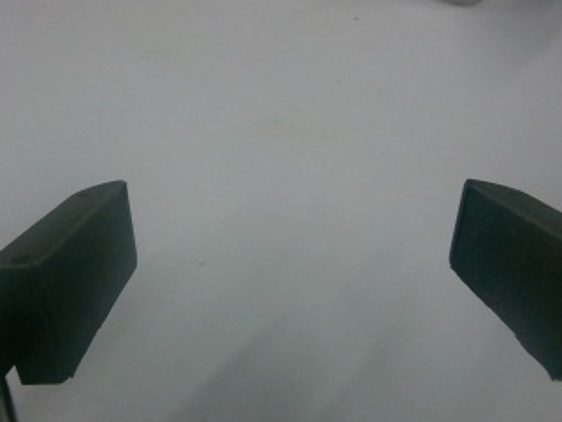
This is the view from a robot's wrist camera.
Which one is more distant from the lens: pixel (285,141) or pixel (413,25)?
pixel (413,25)

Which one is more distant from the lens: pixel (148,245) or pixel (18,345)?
pixel (148,245)

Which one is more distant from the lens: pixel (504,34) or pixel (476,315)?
pixel (504,34)

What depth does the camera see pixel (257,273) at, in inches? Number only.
6.0

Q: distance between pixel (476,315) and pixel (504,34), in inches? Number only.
11.6

